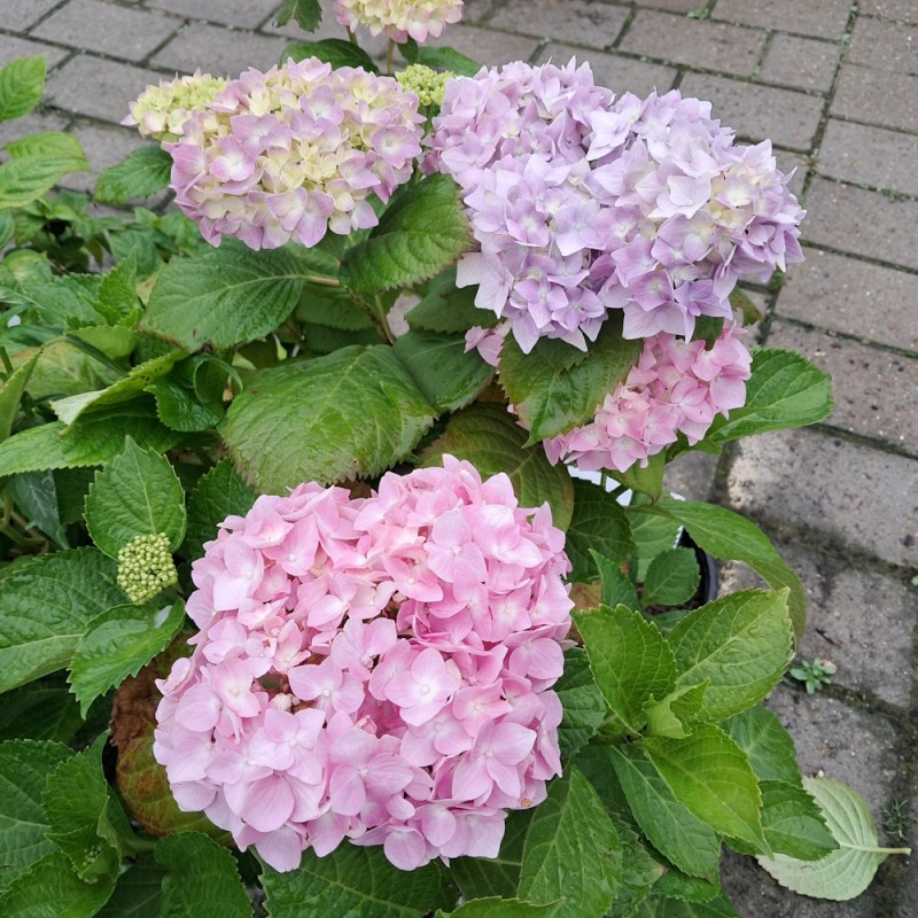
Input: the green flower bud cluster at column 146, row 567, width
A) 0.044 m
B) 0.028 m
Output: B
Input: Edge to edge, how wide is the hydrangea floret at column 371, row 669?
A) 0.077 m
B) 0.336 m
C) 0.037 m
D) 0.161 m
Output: D
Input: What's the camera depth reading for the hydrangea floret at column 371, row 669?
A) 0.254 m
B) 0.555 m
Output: B
